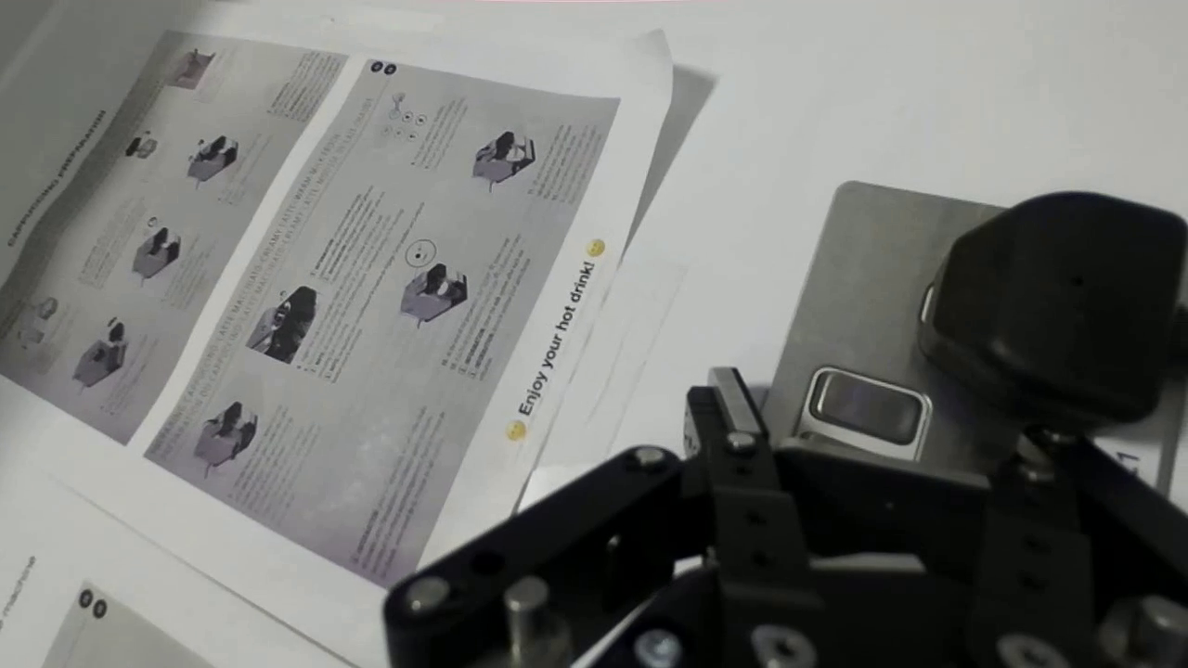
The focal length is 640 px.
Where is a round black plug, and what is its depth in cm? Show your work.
Location: (1081, 321)
Endpoints: (1025, 420), (1082, 192)
Size in pixels = sqrt((1082 - 1025)^2 + (420 - 192)^2) = 235 px
Actual size ≈ 5.3 cm
Distance from the camera = focal length * actual size / size in pixels = 640 * 5.3 / 235 = 14.4 cm
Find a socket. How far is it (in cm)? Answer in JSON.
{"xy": [910, 279], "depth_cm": 17.5}
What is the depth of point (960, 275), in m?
0.154
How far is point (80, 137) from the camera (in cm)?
30.3
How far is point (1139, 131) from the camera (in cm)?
17.2
